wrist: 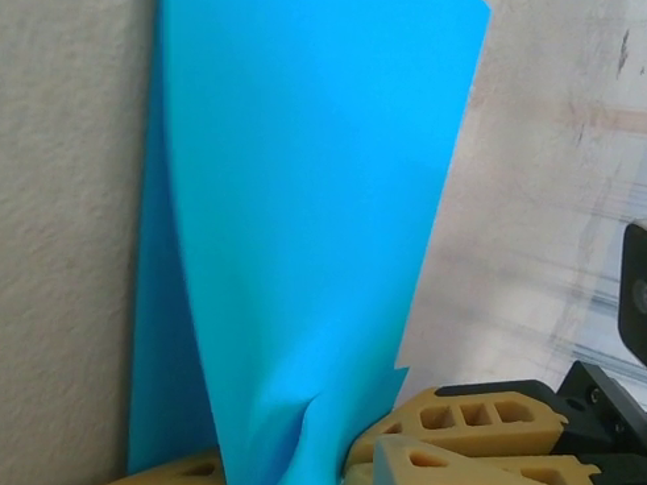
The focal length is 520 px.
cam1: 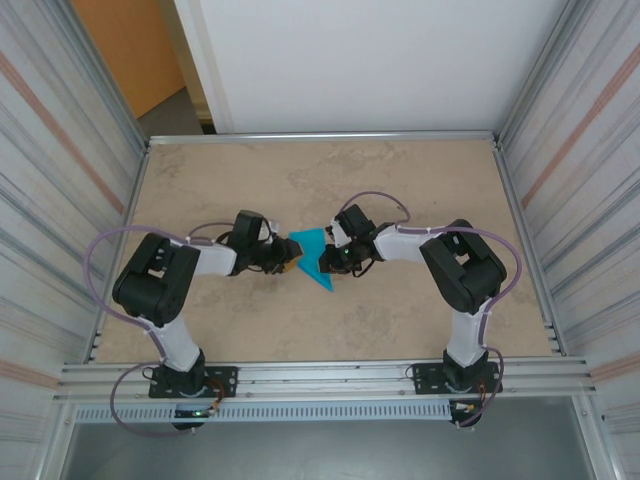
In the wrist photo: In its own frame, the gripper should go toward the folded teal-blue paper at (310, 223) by 0 centimeters to the right and 4 centimeters up.
